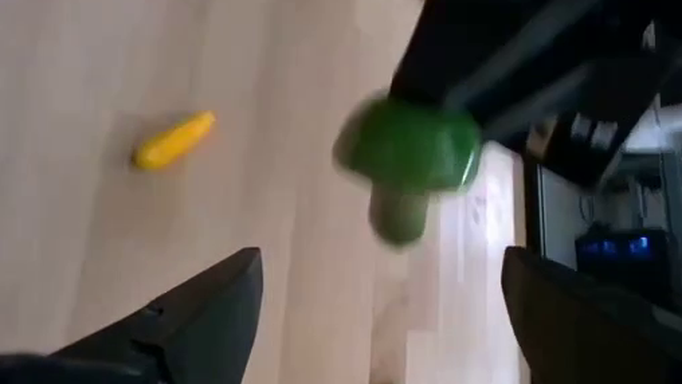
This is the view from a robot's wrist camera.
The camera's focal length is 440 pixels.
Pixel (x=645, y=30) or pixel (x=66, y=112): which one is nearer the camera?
pixel (x=645, y=30)
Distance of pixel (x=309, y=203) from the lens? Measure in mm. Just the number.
362
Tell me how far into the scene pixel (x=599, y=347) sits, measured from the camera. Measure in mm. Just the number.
72
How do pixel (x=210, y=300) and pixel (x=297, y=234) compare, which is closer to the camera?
pixel (x=210, y=300)
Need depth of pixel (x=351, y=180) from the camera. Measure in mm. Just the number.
398
